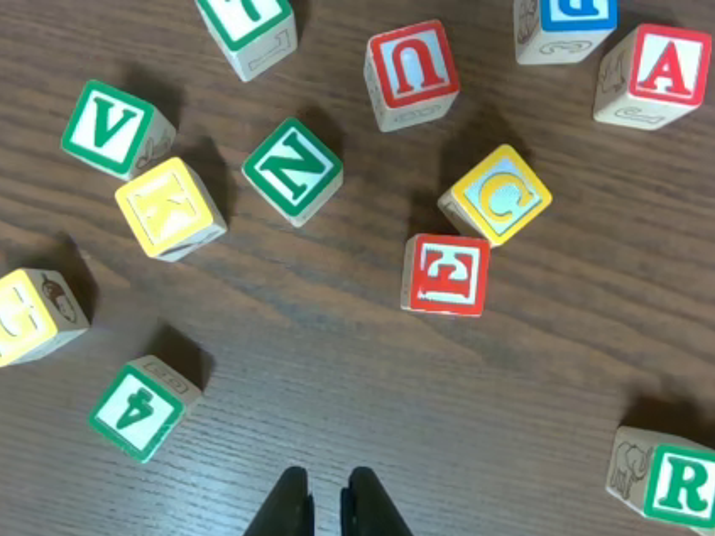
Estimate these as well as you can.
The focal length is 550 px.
Query: From the camera's view, the red-edged block at x=445, y=273 is on which side of the wooden block at x=24, y=315: left or right?
Result: right
Query: If the arm must grab whichever item is horizontally nearer the right edge of the image, which does it take, the wooden block at x=24, y=315 or the cube at x=291, y=168?
Result: the cube
Query: To have a horizontal scan of the image reach the red-edged block at x=445, y=273 only after the cube at x=291, y=168, should it begin at the left or right edge?
Result: left
Query: If the image is covered over from the bottom upward, is the red-edged block at x=445, y=273 hidden before the cube at x=291, y=168?
Result: yes
